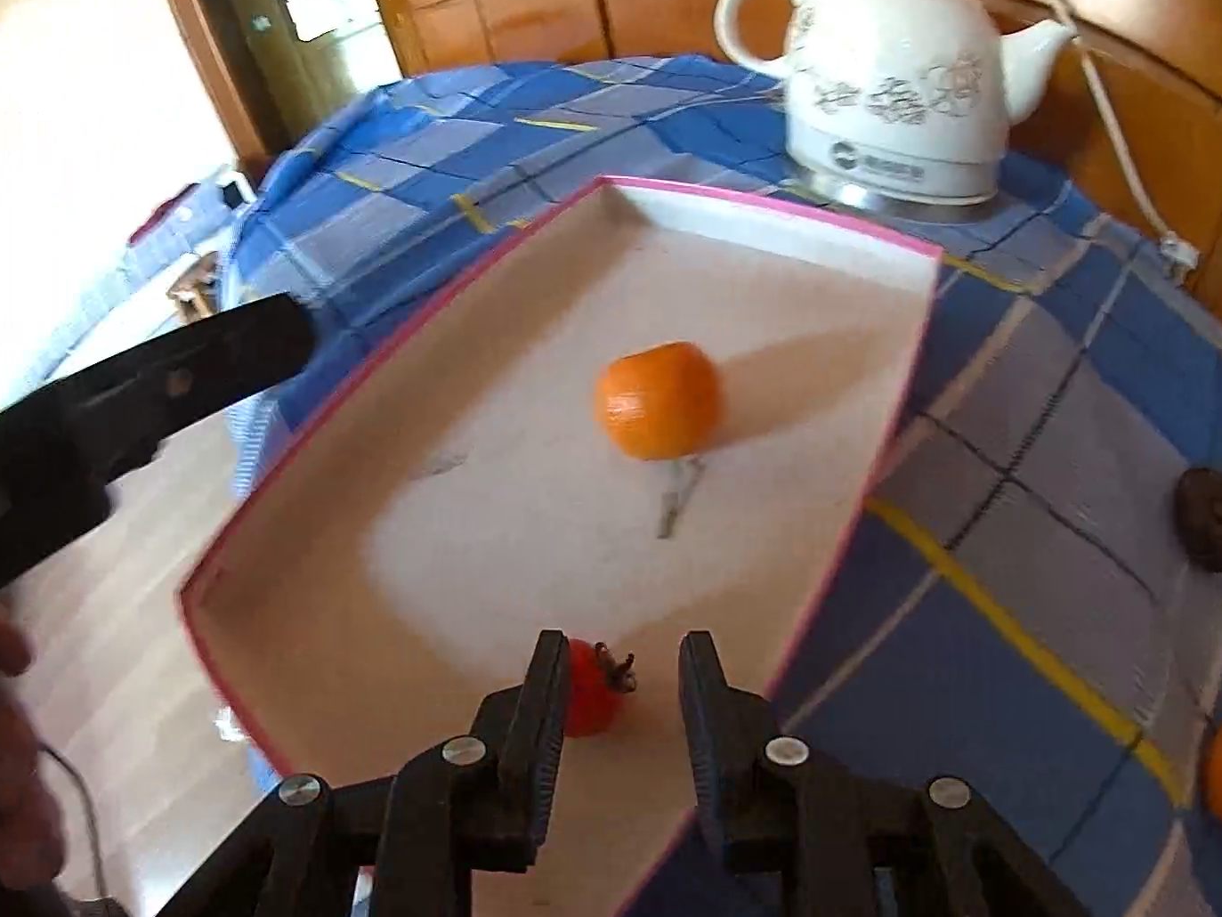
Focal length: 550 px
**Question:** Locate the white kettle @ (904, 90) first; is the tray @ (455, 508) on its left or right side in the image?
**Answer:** left

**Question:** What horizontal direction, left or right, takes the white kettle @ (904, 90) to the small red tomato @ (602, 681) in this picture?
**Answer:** left

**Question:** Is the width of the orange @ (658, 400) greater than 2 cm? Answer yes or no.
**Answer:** yes

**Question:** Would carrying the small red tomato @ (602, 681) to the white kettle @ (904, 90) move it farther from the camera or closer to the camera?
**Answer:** farther

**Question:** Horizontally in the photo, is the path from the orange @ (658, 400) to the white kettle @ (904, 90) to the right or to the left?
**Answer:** right

